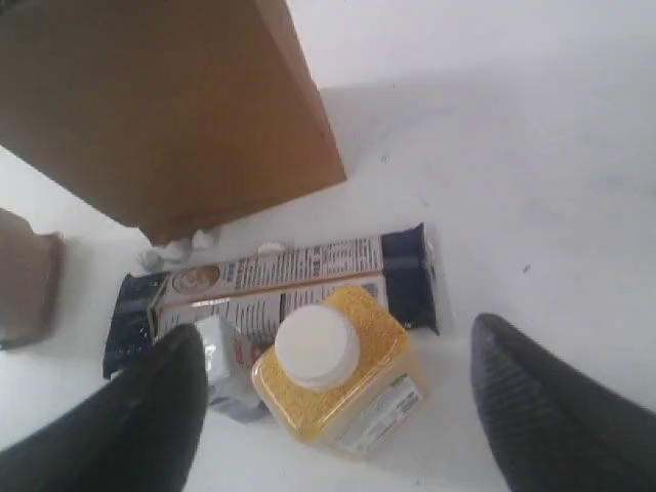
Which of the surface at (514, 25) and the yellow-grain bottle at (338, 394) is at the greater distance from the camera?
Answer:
The surface at (514, 25) is further away.
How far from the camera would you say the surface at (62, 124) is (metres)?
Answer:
Approximately 0.356 metres.
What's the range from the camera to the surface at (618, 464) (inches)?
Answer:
Roughly 2.4 inches from the viewpoint.
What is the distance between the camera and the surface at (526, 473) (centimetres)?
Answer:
9.2 centimetres.
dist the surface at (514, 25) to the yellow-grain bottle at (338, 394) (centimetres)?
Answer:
My estimate is 46.1 centimetres.
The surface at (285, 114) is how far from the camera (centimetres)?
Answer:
It's about 40.3 centimetres away.
